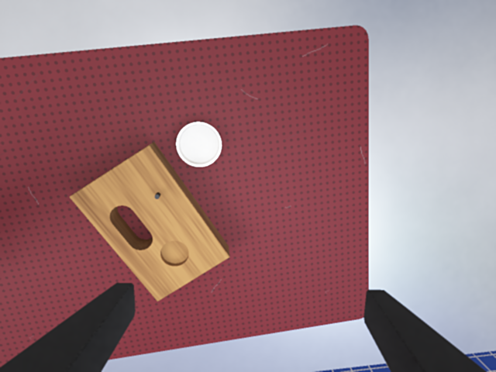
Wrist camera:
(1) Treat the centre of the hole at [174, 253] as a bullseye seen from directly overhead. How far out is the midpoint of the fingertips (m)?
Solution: 0.121
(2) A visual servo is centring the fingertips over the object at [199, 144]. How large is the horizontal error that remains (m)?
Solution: 0.033
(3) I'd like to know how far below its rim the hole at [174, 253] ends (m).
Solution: 0.007
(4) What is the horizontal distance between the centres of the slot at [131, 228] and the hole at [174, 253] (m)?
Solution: 0.057
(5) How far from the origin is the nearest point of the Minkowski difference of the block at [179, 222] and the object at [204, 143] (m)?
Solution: 0.017
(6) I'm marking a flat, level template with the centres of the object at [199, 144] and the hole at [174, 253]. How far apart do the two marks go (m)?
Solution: 0.128
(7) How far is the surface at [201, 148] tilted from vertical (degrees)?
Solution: 90
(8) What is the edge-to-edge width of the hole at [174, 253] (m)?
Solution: 0.033
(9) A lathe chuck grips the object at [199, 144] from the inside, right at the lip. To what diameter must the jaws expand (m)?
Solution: 0.046
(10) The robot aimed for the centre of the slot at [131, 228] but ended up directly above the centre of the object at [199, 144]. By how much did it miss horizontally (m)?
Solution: 0.119
